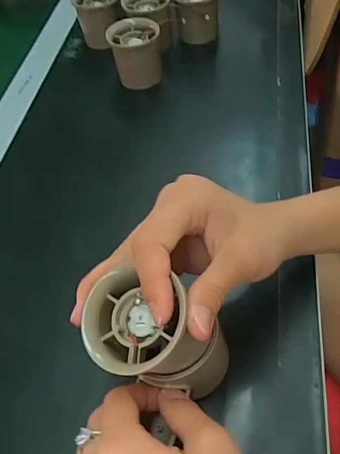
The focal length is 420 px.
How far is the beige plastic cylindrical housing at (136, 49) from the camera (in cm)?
46.6
